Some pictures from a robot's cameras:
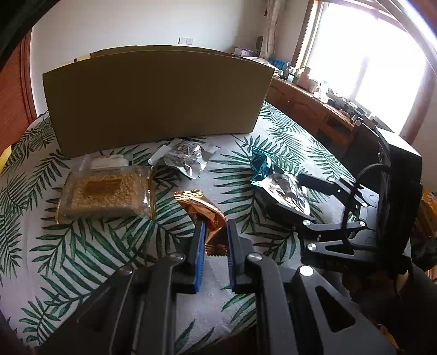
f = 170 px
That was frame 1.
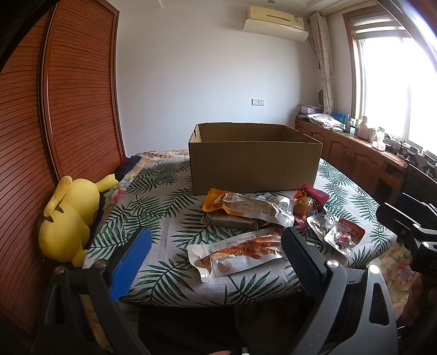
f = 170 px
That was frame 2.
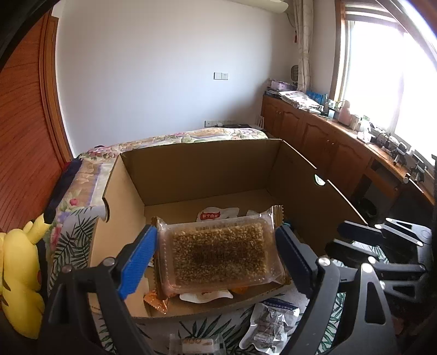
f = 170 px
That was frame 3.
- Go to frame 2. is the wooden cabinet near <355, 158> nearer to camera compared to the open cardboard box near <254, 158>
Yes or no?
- no
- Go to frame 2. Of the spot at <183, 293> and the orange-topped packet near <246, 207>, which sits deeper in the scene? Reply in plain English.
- Of the spot at <183, 293> and the orange-topped packet near <246, 207>, the camera is farther from the orange-topped packet near <246, 207>.
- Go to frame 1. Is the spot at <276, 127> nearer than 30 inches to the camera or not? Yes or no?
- yes
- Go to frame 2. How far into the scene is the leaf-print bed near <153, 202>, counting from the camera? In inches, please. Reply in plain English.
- The camera's distance to the leaf-print bed near <153, 202> comes out to 13.9 inches.
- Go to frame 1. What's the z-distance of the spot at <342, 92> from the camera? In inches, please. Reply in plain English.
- The spot at <342, 92> has a depth from the camera of 45.3 inches.
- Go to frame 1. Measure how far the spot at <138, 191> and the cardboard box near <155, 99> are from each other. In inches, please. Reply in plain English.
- Taking depth into account, the spot at <138, 191> and the cardboard box near <155, 99> are 4.3 inches apart.
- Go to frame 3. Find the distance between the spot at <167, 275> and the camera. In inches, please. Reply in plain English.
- As far as I can tell, the spot at <167, 275> is 3.6 inches from the camera.
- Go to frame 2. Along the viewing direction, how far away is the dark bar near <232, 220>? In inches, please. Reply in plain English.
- The camera's distance to the dark bar near <232, 220> comes out to 10.9 inches.
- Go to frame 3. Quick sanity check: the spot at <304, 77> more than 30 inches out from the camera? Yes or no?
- yes
